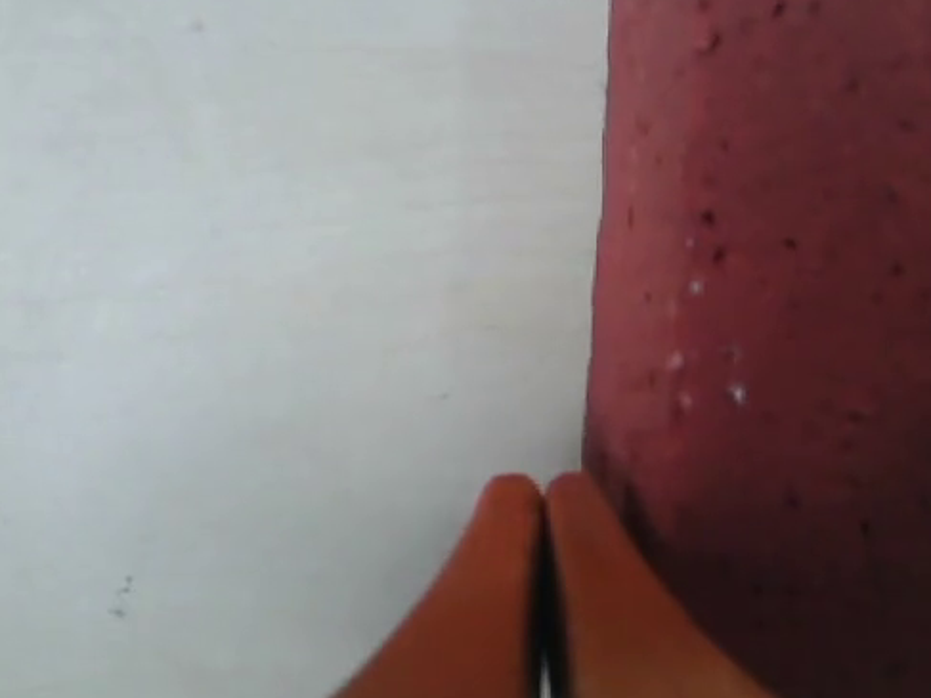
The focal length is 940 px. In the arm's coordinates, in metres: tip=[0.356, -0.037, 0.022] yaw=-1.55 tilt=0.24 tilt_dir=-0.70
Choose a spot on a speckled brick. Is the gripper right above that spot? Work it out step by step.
Speckled brick: pixel (868, 408)
Where the gripper would land: (512, 467)
Gap right in the image ≈ 0.031 m
Gap up in the image ≈ 0.023 m
Image right, in the arm's axes = (cos(yaw), sin(yaw)) = (cos(-1.55), sin(-1.55)) = (0.021, -1.000)
Image up, in the arm's axes = (-sin(yaw), cos(yaw)) = (1.000, 0.021)
Move = gap right × image right + gap up × image up = 0.031 × (0.021, -1.000) + 0.023 × (1.000, 0.021) = (0.024, -0.031) m
New position = tip + move = (0.356, -0.037) + (0.024, -0.031) = (0.380, -0.068) m
Length of the move = √(0.024² + (-0.031)²) = 0.039 m
Lined up (within 0.02 m)? 0.039 ≥ 0.02, so no
